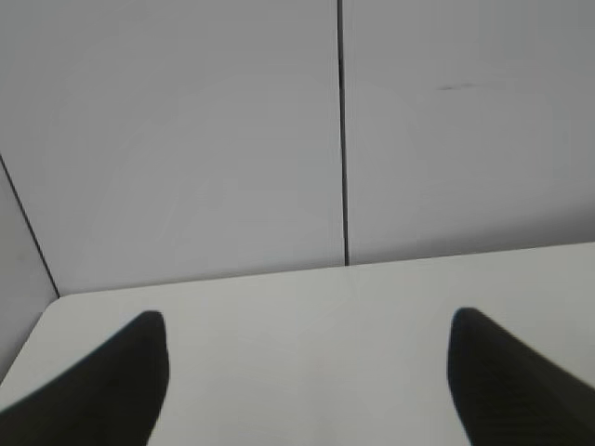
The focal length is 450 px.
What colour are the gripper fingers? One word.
Black
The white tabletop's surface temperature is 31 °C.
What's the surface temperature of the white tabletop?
31 °C
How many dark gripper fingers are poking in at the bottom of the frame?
Two
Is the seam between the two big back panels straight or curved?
It's a straight line.
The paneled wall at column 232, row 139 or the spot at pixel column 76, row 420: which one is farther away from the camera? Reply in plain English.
The paneled wall at column 232, row 139 is more distant.
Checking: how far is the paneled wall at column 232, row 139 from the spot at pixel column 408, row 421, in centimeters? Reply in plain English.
It comes to 33.2 cm.
